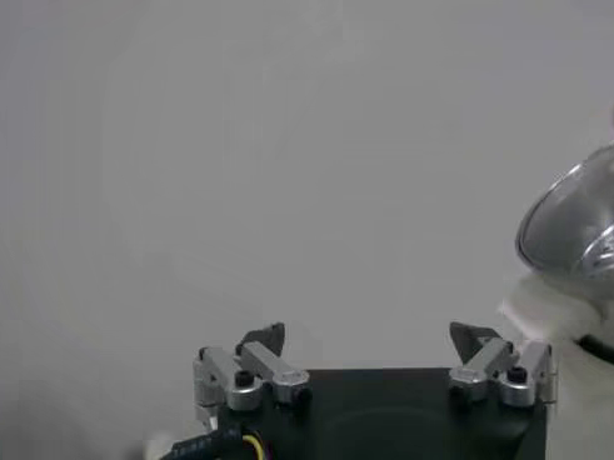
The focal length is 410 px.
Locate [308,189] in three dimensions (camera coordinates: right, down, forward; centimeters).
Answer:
(0.4, -6.0, 61.1)

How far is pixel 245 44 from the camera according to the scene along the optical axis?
58.7cm

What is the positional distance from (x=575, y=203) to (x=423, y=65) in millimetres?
288

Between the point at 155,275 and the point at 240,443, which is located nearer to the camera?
the point at 240,443

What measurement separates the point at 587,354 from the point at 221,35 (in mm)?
576

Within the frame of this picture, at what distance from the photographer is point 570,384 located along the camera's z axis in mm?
282

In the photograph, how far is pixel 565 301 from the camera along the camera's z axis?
25.5 centimetres

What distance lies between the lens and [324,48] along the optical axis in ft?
1.868

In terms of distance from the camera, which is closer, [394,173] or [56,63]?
[394,173]

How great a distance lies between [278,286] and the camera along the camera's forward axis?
0.646 m

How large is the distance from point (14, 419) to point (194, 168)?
1.857 feet

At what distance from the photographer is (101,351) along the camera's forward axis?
718mm

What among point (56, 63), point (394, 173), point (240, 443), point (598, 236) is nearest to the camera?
point (240, 443)

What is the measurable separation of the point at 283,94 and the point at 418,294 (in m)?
0.354

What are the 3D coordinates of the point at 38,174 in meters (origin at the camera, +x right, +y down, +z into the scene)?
(-0.415, -0.086, 0.677)

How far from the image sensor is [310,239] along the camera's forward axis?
62.4cm

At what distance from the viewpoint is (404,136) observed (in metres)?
0.574

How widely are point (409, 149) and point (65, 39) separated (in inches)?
20.52

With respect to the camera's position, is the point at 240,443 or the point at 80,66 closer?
the point at 240,443

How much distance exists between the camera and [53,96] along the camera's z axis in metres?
0.649

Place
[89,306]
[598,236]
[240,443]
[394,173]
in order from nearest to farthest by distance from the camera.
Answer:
[240,443], [598,236], [394,173], [89,306]

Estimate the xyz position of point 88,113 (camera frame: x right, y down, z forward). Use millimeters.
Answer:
(-324, -175, 645)

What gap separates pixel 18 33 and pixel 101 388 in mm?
567
